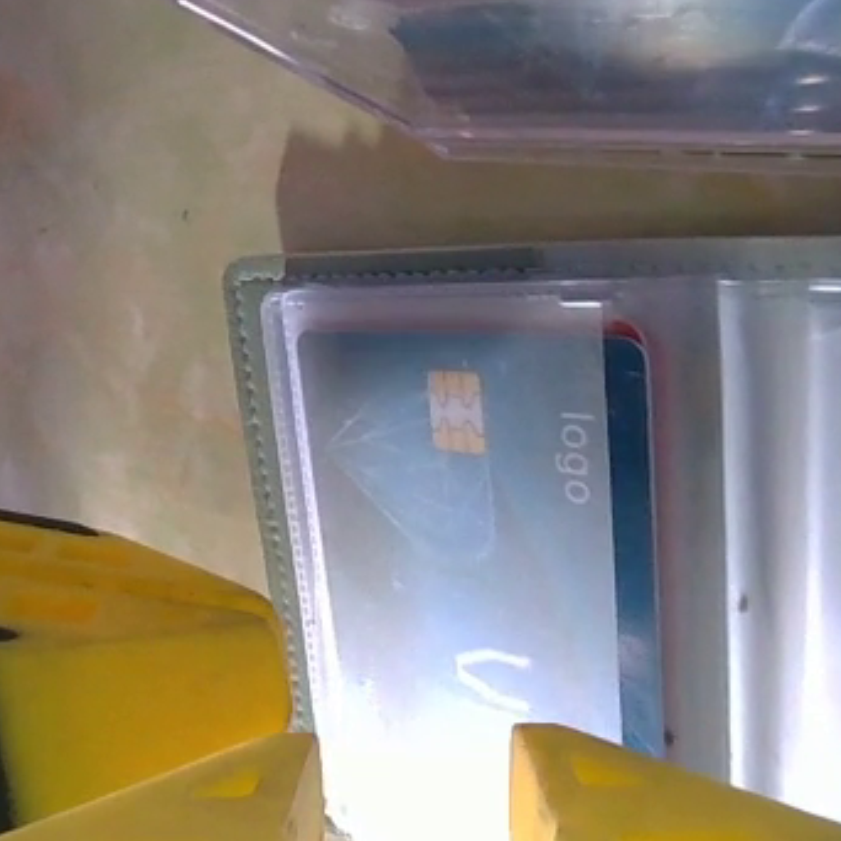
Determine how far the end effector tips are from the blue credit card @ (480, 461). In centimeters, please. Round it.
4 centimeters
